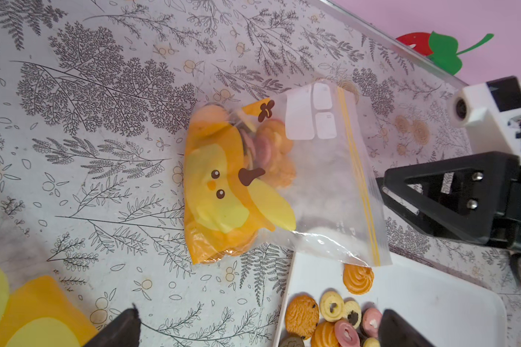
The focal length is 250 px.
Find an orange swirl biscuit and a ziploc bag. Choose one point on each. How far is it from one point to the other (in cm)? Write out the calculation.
Orange swirl biscuit: pixel (357, 275), depth: about 29.0 cm
Ziploc bag: pixel (279, 181), depth: about 21.7 cm
Difference in the image plane: about 14.3 cm
Depth difference = 29.0 - 21.7 = 7.3 cm
Straight-line distance = sqrt(difference in the image plane^2 + depth difference^2) = sqrt(14.3^2 + 7.3^2) = 16.1 cm
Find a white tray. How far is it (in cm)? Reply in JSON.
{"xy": [452, 310], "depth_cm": 34.9}
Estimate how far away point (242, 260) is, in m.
0.259
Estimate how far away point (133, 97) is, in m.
0.248
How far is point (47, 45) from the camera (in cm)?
22.9
